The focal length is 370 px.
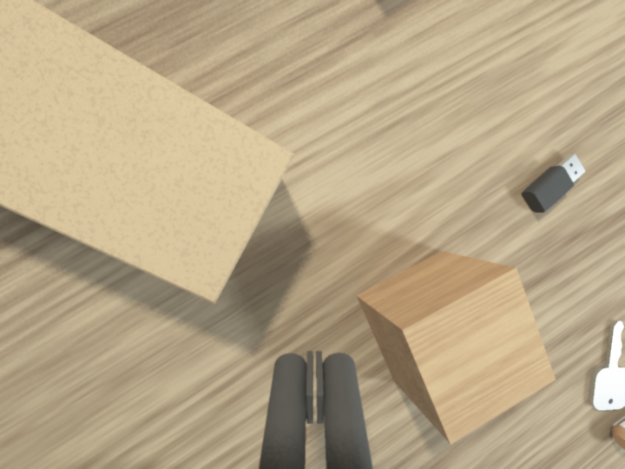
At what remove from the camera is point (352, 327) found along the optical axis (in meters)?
0.190

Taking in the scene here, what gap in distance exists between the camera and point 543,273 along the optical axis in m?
0.212

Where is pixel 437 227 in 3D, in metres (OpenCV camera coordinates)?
(0.066, -0.004, 0.195)

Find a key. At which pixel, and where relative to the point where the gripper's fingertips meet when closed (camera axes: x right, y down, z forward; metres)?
(608, 375), offset (0.179, 0.048, 0.117)

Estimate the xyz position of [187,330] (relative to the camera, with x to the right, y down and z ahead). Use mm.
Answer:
(-58, 45, 173)

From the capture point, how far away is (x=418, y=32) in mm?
184

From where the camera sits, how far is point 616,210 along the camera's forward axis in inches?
8.62

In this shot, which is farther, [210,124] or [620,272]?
[620,272]

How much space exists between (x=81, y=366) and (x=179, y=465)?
6.6cm

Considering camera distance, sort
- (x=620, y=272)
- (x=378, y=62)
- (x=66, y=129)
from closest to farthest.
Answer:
(x=66, y=129) < (x=378, y=62) < (x=620, y=272)

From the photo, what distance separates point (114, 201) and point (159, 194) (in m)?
0.013

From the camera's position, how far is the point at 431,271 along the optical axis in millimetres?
177

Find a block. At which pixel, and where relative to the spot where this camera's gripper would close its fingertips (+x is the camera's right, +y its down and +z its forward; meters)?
(458,340), offset (0.056, 0.004, 0.037)

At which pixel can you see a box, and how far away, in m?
(126, 155), 0.113 m

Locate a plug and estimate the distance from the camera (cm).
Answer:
[553,184], 19.6 cm

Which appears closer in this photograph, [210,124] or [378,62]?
[210,124]

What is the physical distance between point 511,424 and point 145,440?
7.89 inches

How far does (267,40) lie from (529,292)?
0.194 metres

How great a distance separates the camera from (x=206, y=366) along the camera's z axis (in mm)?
176

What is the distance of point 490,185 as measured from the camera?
0.200m

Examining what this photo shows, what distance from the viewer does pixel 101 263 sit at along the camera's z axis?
6.40 inches
